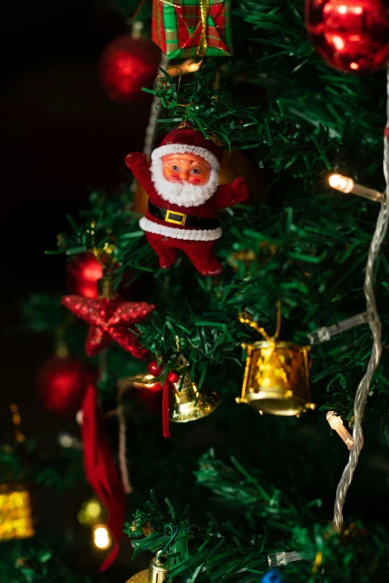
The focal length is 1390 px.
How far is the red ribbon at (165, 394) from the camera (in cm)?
53.0
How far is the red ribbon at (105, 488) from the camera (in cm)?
58.3
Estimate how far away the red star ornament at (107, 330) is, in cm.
56.0
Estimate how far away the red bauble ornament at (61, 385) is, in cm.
64.7
